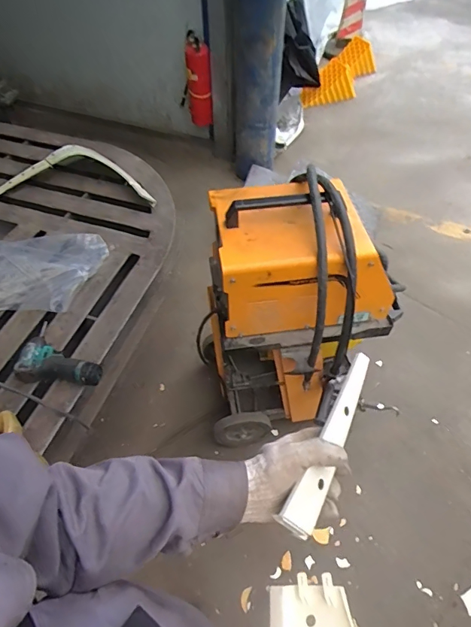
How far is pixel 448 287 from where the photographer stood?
76.05 inches

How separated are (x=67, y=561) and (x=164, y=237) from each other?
1.08 meters

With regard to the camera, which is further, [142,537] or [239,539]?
[239,539]

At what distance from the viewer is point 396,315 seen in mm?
1120

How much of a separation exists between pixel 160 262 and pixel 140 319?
19.2cm

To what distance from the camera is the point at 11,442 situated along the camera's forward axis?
36.5 cm

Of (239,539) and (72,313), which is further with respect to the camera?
(239,539)

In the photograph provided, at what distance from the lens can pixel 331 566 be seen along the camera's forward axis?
1.26m

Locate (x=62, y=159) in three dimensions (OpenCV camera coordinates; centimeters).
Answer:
(-60.7, -54.1, 149.8)

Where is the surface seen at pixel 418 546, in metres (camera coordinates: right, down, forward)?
(0.576, 0.734, 1.307)

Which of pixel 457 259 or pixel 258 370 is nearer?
pixel 258 370

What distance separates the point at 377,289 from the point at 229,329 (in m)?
0.36

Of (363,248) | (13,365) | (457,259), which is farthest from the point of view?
(457,259)

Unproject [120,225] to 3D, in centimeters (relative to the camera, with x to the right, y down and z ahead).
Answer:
(-37.6, -28.7, 139.1)

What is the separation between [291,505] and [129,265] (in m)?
1.03

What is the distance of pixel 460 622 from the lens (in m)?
1.18

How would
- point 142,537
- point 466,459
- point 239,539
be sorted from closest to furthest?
1. point 142,537
2. point 239,539
3. point 466,459

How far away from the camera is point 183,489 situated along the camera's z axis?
414 mm

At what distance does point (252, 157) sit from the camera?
7.606 feet

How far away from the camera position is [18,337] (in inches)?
45.26

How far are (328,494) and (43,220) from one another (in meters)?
1.29

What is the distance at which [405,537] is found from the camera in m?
1.32

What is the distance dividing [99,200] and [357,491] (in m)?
1.32
